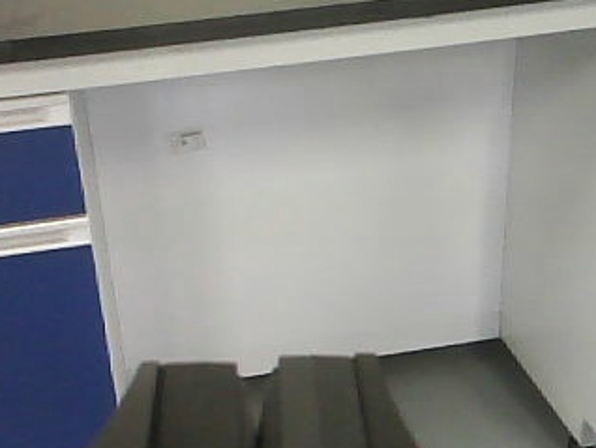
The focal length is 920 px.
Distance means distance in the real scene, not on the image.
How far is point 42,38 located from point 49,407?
45.5 centimetres

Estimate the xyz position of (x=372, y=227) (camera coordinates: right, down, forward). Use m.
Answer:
(0.122, 0.006, 1.535)

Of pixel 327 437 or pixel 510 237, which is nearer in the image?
pixel 327 437

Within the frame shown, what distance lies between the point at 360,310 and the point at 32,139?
780 millimetres

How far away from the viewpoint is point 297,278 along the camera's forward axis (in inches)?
61.01

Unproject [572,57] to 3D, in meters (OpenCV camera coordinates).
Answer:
(0.370, -0.226, 1.270)

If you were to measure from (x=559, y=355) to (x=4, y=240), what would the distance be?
0.872 metres

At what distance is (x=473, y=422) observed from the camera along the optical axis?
1.506m

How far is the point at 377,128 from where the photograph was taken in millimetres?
1455

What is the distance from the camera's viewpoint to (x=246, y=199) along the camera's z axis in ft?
4.798

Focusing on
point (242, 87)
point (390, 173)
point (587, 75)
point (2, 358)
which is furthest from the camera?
point (390, 173)

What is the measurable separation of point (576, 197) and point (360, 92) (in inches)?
13.77

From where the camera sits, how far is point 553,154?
1.368 metres

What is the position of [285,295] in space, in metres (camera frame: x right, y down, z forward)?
(-0.021, 0.120, 1.561)

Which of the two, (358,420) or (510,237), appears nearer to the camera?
(358,420)

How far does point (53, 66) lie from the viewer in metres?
0.933

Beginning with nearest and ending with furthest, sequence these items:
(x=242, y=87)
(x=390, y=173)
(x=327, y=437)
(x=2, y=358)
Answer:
(x=327, y=437) < (x=2, y=358) < (x=242, y=87) < (x=390, y=173)

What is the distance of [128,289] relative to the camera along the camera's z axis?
149.2cm

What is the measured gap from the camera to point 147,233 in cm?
145.3

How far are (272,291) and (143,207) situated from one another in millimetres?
271

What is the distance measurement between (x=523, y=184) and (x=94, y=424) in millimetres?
760

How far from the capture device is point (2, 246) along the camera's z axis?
101.6cm
